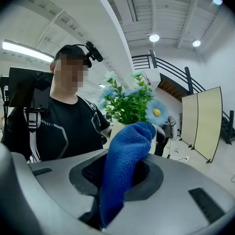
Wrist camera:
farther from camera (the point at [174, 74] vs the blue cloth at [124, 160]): the point at [174, 74]
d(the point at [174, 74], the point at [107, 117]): 3.62m
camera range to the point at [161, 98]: 3.59m
